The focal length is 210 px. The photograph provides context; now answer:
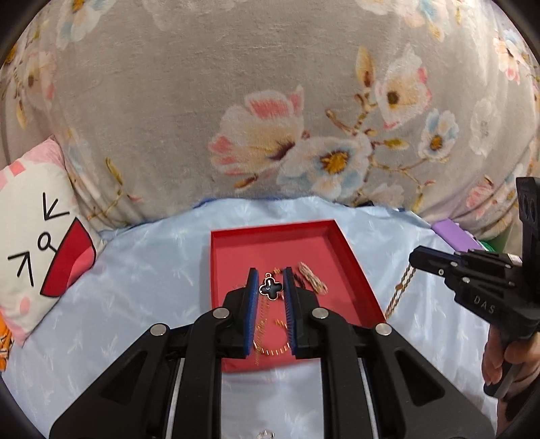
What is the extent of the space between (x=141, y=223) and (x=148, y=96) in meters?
0.300

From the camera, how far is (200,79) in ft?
0.867

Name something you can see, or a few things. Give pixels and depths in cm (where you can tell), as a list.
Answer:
- pale blue sheet (152, 270): 34.2 cm
- shallow red tray (273, 229): 39.2 cm
- grey floral blanket (169, 118): 30.2 cm
- black clover pendant (270, 288): 12.7 cm
- cat-face cushion (41, 236)

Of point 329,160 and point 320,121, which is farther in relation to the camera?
point 329,160

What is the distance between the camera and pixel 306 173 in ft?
1.448

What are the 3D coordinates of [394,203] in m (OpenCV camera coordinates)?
(0.372, -0.046, 0.540)

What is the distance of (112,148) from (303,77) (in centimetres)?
37.9

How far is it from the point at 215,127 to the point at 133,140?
0.537 ft

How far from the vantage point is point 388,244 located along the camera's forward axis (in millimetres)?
418

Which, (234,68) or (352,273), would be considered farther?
(352,273)

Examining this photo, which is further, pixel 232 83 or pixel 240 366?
pixel 232 83

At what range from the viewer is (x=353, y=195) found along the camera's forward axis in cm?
51.5

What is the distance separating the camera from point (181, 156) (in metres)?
0.363

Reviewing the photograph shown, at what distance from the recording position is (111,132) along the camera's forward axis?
0.283 m

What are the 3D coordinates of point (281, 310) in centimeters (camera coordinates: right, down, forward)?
(1.8, 14.6, 30.9)

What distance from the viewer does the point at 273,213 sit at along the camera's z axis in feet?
1.504

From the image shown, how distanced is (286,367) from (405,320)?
0.760 feet

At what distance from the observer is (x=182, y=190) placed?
422 millimetres
